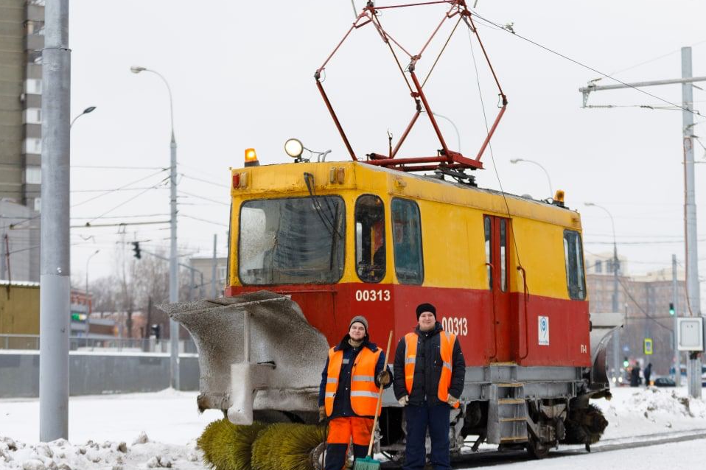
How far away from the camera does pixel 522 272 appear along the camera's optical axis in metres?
17.1

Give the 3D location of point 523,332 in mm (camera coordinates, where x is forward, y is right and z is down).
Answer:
(17058, 2191, 1255)

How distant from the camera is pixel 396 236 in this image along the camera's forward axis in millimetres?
14407

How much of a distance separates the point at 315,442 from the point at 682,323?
57.9 feet

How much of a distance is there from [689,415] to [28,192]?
190 ft

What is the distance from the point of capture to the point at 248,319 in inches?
556

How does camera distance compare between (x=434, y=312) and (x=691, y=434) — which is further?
(x=691, y=434)

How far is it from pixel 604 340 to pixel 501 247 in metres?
4.12

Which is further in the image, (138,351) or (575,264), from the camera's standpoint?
(138,351)

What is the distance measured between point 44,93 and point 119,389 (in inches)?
1196

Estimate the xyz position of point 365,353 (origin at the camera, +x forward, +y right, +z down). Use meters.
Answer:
(13.31, 0.12, 1.19)

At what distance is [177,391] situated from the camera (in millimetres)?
41916

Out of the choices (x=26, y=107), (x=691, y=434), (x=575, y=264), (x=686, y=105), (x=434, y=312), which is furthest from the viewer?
(x=26, y=107)

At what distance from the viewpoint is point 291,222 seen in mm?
14617

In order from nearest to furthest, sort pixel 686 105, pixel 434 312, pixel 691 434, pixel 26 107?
pixel 434 312, pixel 691 434, pixel 686 105, pixel 26 107

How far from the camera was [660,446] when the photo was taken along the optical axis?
64.2 feet

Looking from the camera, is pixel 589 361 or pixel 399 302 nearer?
pixel 399 302

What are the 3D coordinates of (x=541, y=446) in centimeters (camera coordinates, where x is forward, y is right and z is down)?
(1786, 253, 284)

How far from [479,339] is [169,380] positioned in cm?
3209

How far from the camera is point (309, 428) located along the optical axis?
547 inches

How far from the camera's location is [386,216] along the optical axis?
14.3m

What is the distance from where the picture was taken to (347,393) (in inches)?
521

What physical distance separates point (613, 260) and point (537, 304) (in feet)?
171
